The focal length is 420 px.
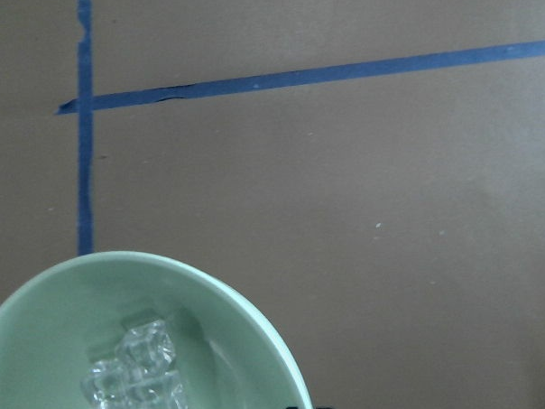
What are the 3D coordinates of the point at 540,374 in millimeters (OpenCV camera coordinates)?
(152, 96, 234)

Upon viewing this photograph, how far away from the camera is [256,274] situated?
0.823ft

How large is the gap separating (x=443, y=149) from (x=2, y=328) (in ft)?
0.83

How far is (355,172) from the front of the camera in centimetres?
25.9

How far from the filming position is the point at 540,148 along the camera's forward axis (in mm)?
256

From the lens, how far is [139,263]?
19.3 centimetres

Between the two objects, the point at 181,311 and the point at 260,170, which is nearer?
the point at 181,311

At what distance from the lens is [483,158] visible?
257 millimetres

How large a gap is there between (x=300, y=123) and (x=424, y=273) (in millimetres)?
119

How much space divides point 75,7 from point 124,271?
8.04 inches

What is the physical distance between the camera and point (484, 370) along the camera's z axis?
0.24 meters

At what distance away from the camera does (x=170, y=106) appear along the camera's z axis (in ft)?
0.90

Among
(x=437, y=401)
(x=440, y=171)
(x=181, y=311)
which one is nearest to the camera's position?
(x=181, y=311)

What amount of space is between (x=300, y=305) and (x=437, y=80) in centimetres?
16.6

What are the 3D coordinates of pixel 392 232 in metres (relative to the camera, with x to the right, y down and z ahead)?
(0.072, 0.017, 0.252)

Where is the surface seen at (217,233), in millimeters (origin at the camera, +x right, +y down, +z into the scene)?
(-34, 18, 257)

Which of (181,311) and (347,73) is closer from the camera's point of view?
(181,311)

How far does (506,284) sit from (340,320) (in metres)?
0.10

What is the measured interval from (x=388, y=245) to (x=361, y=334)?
0.06 m

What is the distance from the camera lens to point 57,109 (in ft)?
0.91

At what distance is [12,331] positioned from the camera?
0.607 feet

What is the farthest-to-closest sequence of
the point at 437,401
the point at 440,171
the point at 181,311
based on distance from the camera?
the point at 440,171
the point at 437,401
the point at 181,311
